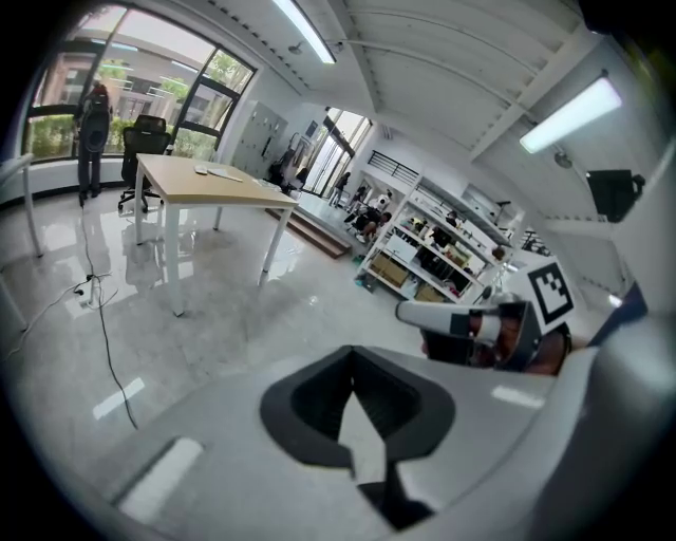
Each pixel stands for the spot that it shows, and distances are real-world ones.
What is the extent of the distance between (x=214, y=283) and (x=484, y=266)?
3682 millimetres

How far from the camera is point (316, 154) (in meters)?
4.784

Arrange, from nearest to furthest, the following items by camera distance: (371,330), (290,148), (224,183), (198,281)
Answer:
(224,183) → (198,281) → (371,330) → (290,148)

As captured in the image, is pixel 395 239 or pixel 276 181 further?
pixel 276 181

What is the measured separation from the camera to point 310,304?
1402mm

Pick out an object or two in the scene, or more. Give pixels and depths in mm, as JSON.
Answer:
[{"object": "table", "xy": [217, 185], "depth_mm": 655}]

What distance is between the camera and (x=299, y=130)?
3.145 metres

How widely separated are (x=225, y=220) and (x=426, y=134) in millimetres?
3543

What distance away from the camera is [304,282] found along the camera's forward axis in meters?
1.638

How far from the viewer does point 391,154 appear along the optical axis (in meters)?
6.978

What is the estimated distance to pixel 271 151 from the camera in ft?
8.717

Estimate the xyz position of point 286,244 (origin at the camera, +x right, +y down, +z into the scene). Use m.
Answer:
(-0.814, -0.365, 2.134)

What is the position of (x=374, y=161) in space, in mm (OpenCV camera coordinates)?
(1570, -5786, 7306)

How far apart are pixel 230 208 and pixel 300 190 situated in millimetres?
3358

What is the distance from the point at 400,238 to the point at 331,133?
5.092 m

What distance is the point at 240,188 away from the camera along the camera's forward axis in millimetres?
800

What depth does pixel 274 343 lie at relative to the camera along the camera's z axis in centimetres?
90.9

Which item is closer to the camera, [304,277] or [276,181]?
[304,277]
